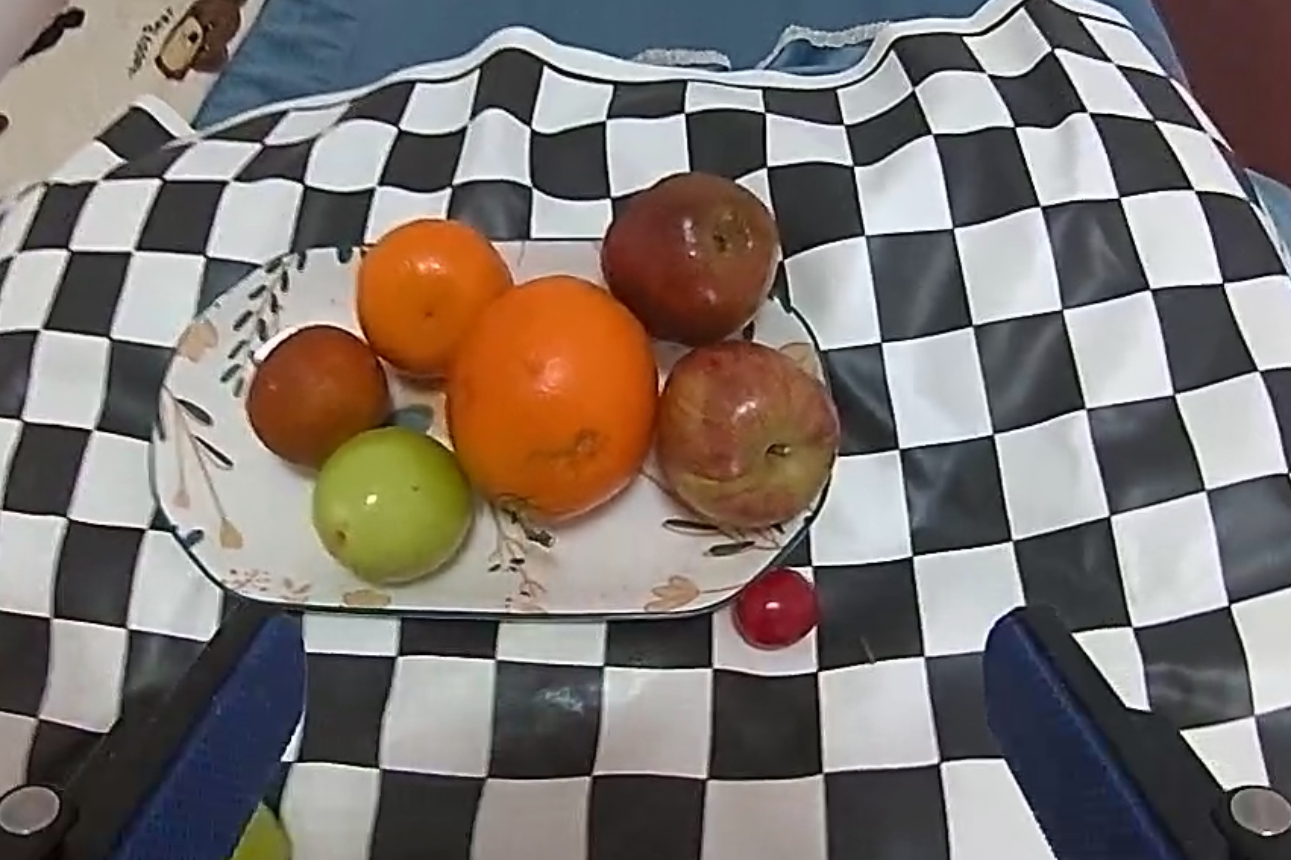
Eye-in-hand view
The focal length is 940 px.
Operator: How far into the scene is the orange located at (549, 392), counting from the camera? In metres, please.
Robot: 0.310 metres
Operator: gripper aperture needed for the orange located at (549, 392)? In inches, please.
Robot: 2.9 inches
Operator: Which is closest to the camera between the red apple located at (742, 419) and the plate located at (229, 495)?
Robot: The red apple
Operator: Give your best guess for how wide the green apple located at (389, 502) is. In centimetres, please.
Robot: 5.5 centimetres
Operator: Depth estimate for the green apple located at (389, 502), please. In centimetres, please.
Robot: 30.8 centimetres
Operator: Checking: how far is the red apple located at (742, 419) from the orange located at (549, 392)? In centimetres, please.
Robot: 6.5 centimetres
